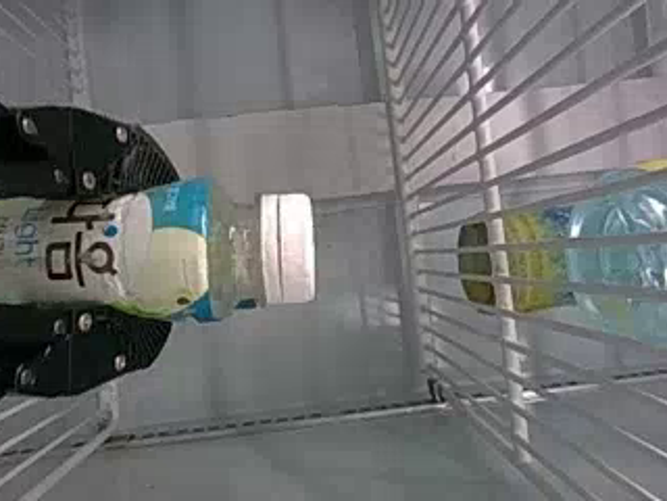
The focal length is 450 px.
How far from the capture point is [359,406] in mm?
395

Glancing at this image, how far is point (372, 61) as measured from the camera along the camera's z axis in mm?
435

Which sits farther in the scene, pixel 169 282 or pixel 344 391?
pixel 344 391

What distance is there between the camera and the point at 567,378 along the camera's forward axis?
0.416m

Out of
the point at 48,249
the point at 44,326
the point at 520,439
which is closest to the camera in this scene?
the point at 44,326

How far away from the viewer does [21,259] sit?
13.7cm

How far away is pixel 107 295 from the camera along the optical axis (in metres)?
0.141

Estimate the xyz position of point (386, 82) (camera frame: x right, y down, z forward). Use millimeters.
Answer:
(48, -154, 414)

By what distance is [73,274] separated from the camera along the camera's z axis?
13.8 cm

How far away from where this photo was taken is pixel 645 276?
150 mm

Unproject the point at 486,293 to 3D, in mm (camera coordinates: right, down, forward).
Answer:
(92, 26, 274)

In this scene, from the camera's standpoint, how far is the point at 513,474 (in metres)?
0.264

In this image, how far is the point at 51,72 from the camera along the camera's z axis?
0.397 metres

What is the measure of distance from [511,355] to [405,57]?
0.286 metres

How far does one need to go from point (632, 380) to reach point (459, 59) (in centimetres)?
33.1

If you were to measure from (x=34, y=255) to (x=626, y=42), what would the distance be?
54.0 cm

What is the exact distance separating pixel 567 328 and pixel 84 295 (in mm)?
180

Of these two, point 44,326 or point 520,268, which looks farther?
point 520,268

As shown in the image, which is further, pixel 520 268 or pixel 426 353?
pixel 426 353

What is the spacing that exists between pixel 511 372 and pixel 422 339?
0.545ft

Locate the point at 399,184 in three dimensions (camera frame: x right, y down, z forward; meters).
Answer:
(0.059, -0.059, 0.410)

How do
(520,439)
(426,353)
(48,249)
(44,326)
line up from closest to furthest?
(44,326) < (48,249) < (520,439) < (426,353)

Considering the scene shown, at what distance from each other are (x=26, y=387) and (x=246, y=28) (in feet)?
1.291
